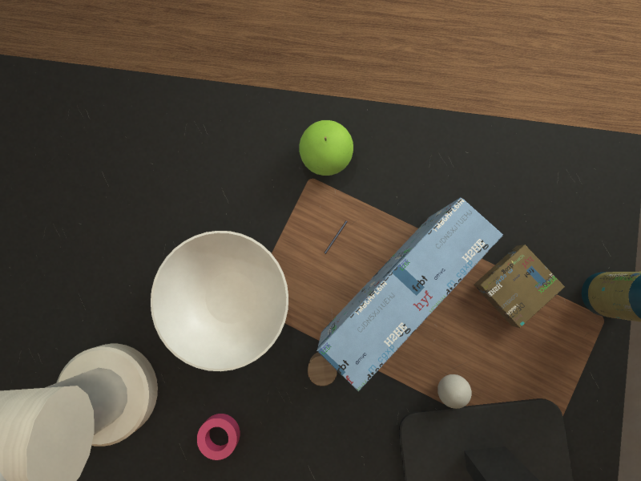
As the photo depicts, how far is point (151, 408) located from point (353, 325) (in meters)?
0.33

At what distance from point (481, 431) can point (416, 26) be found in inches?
50.17

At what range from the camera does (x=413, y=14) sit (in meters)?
1.37

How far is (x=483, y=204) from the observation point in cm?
58.7

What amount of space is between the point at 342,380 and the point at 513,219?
1.091ft

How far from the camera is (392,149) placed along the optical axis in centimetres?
59.8

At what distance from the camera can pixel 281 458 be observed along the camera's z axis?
566 millimetres

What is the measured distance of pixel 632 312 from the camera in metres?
0.48

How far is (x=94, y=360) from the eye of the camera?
0.55m

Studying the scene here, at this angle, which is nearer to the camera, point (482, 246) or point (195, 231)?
point (482, 246)

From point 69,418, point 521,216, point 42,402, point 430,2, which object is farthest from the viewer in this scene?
point 430,2

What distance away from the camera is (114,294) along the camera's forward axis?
59.4 cm

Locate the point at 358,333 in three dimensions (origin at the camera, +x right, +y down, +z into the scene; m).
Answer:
(0.040, 0.097, 0.429)

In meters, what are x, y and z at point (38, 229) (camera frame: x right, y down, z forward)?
(-0.417, -0.016, 0.606)

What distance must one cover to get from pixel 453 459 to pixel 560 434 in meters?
0.14

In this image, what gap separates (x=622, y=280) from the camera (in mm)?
498

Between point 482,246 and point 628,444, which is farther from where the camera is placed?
point 628,444
